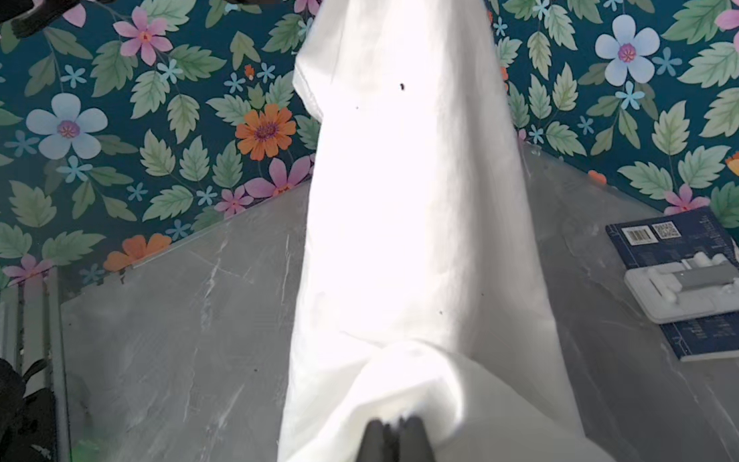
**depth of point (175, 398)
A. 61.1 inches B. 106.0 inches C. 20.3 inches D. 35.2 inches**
C

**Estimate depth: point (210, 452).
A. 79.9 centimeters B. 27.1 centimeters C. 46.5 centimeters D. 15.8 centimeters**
C

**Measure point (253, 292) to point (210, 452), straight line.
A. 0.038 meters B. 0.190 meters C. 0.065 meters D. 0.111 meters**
B

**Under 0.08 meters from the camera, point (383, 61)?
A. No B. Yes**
A

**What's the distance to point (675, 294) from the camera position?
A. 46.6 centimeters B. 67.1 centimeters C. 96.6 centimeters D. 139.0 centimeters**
A

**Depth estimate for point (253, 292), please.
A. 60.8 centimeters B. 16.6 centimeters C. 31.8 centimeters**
A

